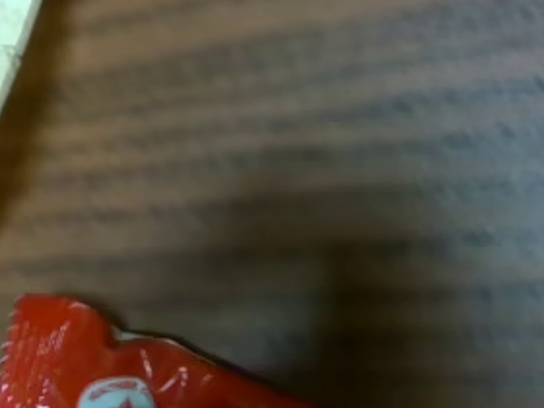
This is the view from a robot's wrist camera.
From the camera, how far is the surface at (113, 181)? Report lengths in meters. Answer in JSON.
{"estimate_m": 0.106}

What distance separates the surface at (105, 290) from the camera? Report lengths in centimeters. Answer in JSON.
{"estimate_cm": 10.3}

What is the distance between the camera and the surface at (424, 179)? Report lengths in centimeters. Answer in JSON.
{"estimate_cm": 9.9}

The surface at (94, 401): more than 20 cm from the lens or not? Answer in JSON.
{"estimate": false}

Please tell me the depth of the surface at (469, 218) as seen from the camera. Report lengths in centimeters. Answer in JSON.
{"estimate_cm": 9.8}

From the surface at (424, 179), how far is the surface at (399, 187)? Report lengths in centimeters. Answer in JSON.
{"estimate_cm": 0.4}

